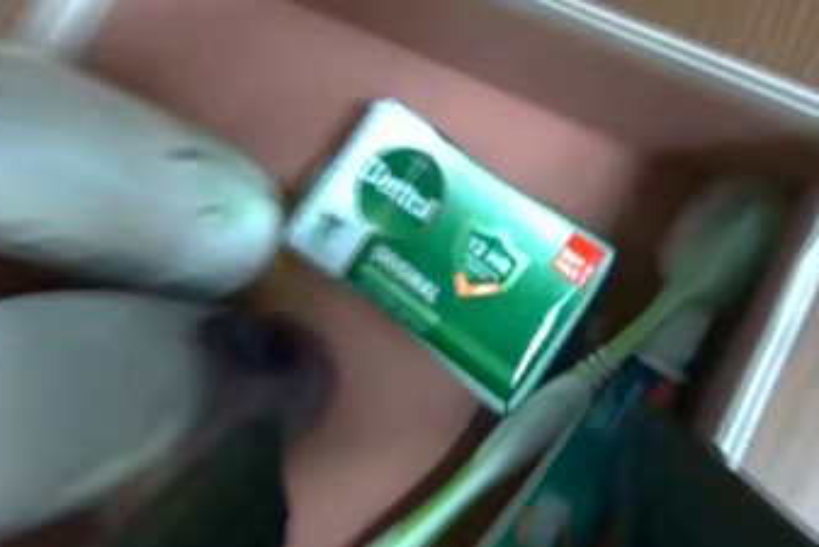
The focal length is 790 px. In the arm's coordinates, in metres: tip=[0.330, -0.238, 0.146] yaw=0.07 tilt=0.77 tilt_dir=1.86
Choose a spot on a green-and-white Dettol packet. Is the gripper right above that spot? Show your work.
Green-and-white Dettol packet: at (411, 224)
Spot straight below the gripper: (532, 421)
Offset right in the picture ≈ -0.033 m
Offset up in the picture ≈ 0.056 m
Picture right, in the arm's axes = (cos(yaw), sin(yaw)) = (cos(0.07), sin(0.07)) = (0.998, 0.070)
Picture up, in the arm's axes = (-sin(yaw), cos(yaw)) = (-0.070, 0.998)
Move = offset right × picture right + offset up × picture up = -0.033 × (0.998, 0.070) + 0.056 × (-0.070, 0.998) = (-0.037, 0.054) m
Target = tip + move = (0.330, -0.238) + (-0.037, 0.054) = (0.293, -0.184) m
Length of the move = √((-0.037)² + 0.054²) = 0.065 m
Lined up (within 0.02 m)? 0.065 ≥ 0.02, so no
